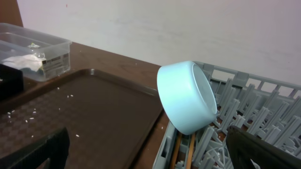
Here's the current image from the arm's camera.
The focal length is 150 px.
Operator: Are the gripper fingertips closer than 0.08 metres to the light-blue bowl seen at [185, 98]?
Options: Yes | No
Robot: No
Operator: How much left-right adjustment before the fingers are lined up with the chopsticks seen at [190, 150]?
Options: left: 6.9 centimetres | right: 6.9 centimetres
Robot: right: 6.9 centimetres
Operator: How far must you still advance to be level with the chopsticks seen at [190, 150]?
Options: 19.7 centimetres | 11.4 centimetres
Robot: 11.4 centimetres
